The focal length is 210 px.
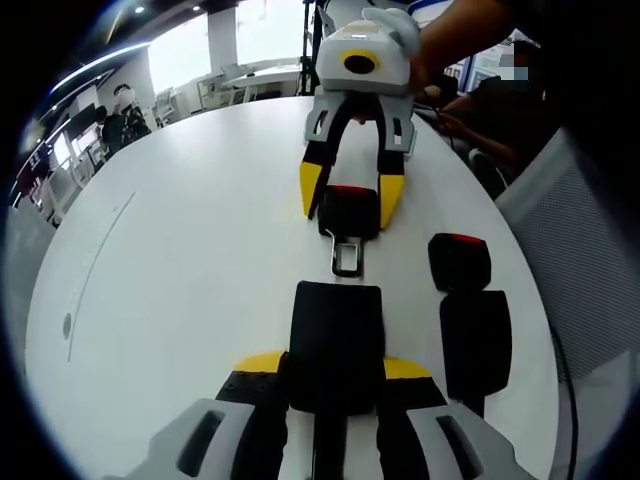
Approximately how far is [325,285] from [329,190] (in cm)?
9.4

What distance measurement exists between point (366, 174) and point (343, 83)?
0.116 metres

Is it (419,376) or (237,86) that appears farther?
(237,86)

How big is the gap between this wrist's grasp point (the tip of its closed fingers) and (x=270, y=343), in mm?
46

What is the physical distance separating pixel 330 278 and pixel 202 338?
0.109 m

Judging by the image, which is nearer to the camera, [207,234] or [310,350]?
[310,350]

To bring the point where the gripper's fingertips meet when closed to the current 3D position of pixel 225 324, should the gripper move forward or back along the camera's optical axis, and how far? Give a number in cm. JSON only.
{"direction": "forward", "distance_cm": 1.9}

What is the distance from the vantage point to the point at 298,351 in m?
0.097

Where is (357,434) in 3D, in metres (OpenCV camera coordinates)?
(0.016, 0.110, 0.096)

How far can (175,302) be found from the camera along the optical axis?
0.141m

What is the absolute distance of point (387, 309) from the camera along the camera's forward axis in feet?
0.478

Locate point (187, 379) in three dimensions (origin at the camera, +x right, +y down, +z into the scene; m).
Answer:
(-0.103, 0.089, 0.108)

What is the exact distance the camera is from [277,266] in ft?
0.537

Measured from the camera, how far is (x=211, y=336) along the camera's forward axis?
0.129 metres

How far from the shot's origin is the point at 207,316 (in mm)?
137

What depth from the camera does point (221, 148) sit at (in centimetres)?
29.0

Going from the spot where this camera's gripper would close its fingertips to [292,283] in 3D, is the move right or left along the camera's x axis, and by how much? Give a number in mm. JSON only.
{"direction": "left", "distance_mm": 32}

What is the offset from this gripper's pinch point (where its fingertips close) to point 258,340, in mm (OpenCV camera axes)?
(-53, -1, 15)

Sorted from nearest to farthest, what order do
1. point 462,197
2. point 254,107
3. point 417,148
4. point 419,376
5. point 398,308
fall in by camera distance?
point 419,376
point 398,308
point 462,197
point 417,148
point 254,107

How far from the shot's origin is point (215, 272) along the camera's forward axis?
15.9 centimetres

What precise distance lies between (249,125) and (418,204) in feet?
1.180

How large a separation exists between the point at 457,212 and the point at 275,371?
0.770ft

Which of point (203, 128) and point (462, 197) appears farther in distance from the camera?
point (203, 128)

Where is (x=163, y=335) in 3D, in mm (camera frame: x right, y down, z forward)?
(-136, 64, 123)

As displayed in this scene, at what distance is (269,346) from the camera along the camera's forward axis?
5.06 inches

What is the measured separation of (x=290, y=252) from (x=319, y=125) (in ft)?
0.401

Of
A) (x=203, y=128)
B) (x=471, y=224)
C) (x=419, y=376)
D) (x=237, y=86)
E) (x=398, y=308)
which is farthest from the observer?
(x=237, y=86)
